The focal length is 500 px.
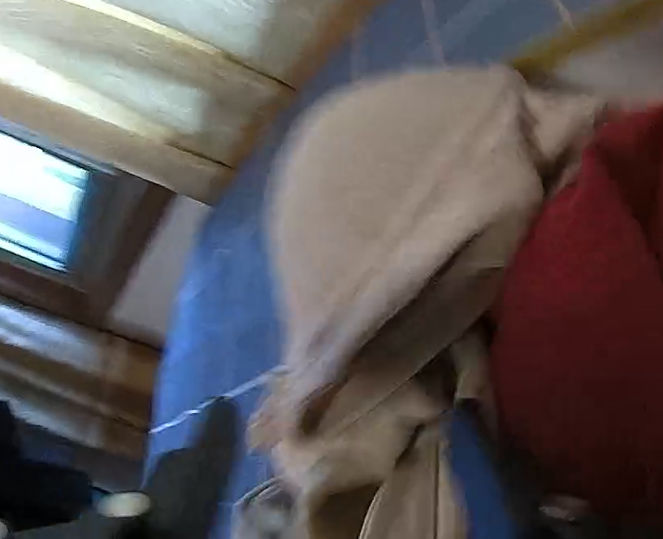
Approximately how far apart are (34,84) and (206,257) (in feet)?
1.07

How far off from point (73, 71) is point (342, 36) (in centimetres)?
31.2

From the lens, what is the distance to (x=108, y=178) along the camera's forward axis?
2.710ft

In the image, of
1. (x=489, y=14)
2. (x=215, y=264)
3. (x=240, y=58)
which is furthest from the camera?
(x=215, y=264)

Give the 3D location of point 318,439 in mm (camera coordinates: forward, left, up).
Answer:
(130, 4, -46)

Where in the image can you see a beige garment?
[400, 241]

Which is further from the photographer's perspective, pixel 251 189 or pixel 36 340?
pixel 36 340

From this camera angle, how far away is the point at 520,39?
24.4 centimetres

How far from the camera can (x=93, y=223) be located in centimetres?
97.0

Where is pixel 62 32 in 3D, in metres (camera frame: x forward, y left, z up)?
(0.444, 0.294, 0.260)

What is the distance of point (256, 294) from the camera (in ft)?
1.44

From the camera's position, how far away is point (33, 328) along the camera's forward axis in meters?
1.19

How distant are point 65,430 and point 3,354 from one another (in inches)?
11.47

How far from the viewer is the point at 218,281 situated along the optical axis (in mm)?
560

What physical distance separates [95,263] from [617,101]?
1156mm

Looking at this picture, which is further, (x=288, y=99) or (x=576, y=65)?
(x=288, y=99)

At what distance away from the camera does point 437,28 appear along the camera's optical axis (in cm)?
33.2

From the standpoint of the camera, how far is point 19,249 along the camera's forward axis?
1.14 metres
